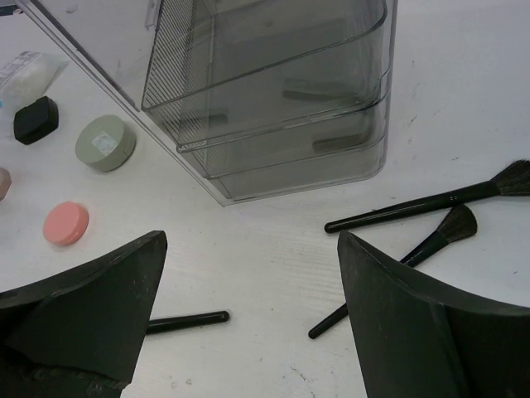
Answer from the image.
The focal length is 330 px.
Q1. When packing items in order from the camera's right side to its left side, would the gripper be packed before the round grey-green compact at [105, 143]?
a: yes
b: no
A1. a

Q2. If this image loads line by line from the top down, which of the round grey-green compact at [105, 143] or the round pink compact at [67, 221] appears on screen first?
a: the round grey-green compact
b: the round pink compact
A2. a

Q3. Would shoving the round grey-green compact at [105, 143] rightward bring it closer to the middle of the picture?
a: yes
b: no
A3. a

